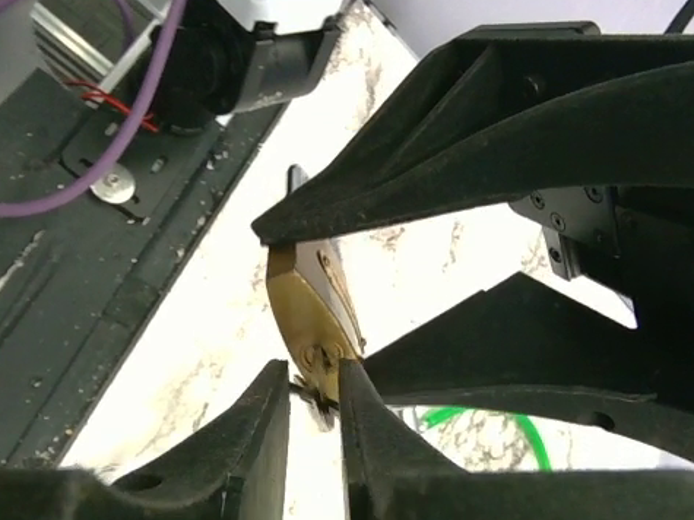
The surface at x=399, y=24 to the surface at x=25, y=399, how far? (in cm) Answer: 53.3
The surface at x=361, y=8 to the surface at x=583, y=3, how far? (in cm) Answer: 21.3
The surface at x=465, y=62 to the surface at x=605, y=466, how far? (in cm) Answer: 70.5
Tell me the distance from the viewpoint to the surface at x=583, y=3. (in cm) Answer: 56.1
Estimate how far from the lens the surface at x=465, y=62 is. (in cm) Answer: 15.4
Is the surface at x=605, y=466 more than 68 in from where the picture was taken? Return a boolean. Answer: false
